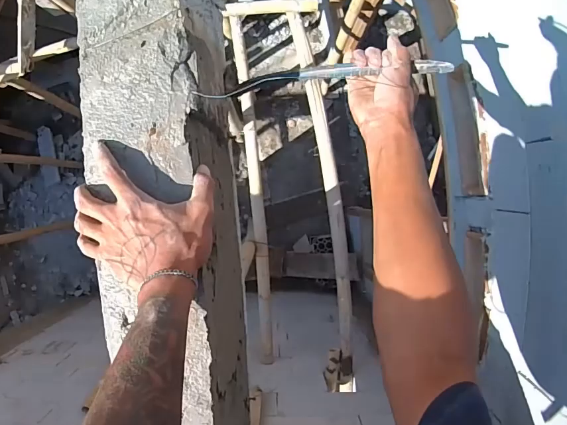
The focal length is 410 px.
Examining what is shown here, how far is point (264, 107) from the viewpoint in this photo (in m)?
2.936

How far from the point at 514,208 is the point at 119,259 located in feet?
3.287

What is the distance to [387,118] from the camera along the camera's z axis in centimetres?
39.6

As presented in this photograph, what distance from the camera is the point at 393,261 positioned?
13.20 inches

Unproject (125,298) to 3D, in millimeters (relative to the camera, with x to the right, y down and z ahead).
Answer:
(-153, 83, 370)

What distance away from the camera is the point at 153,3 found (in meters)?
0.366

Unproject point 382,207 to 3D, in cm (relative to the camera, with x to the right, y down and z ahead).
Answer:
(9.1, -0.7, 36.7)

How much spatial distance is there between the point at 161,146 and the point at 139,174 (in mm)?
34

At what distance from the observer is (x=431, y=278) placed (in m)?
0.309

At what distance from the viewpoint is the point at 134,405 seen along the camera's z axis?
22.9 centimetres

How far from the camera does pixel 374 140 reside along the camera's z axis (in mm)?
404

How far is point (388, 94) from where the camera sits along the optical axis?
0.396 m

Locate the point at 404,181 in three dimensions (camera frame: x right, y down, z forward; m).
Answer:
(0.111, -0.032, 0.363)

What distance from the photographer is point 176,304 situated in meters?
0.306
